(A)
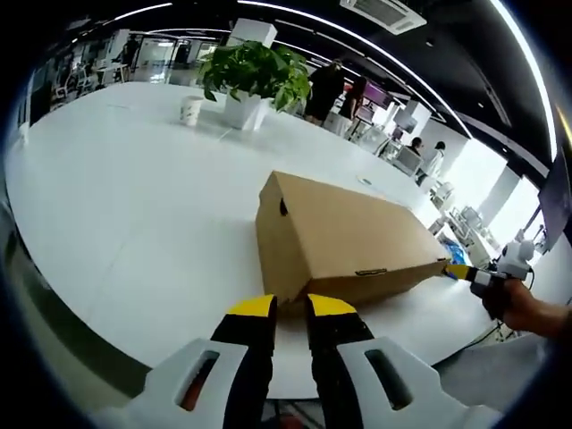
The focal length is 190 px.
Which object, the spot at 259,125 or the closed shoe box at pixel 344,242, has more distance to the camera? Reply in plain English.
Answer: Farther: the spot at 259,125
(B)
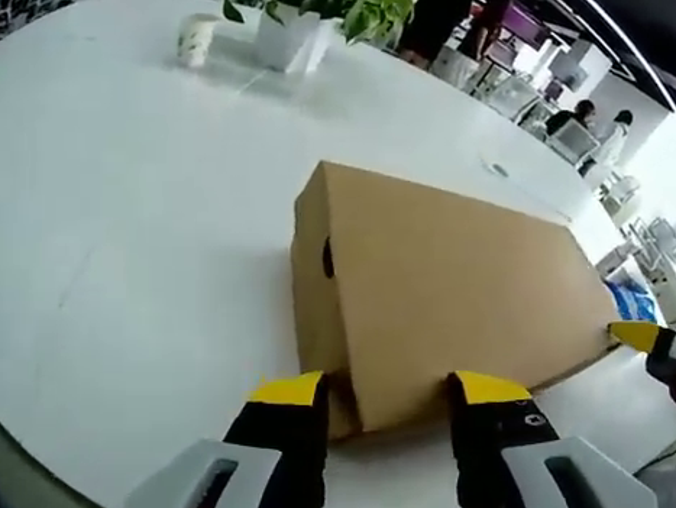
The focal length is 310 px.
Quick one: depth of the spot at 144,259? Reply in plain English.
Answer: Around 20.0 cm.
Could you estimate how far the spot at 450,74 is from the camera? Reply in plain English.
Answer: 234.0 cm.
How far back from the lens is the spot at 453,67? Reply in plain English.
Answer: 228.5 cm, roughly.
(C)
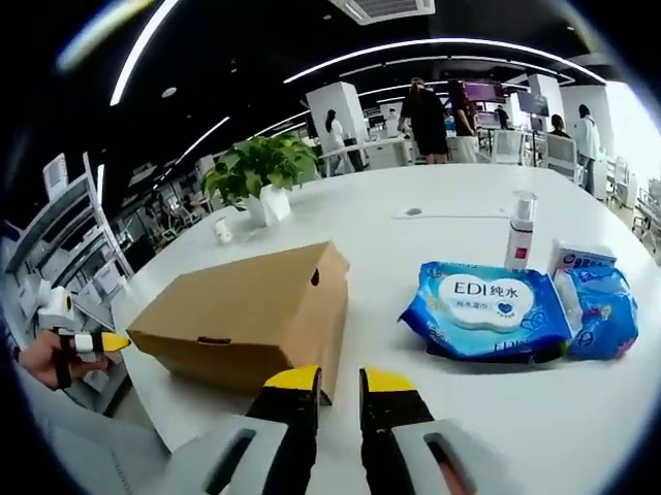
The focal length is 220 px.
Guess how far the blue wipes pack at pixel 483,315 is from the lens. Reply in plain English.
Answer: Somewhere near 17.1 cm.
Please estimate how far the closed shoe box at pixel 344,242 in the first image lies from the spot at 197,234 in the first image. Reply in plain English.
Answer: Around 18.4 cm.
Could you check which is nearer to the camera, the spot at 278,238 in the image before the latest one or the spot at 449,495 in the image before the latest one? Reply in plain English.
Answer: That's the spot at 449,495 in the image before the latest one.
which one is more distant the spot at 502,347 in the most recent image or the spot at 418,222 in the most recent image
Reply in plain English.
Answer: The spot at 418,222 in the most recent image is deeper.
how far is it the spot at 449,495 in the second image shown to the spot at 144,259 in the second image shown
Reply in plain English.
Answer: I'd say 28.1 cm.
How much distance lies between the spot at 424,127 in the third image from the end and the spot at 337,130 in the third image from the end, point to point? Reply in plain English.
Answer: Close to 530.6 cm.
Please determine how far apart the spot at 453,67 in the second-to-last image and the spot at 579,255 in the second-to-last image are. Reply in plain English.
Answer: approx 280.0 cm
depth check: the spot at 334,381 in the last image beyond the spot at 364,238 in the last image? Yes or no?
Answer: No
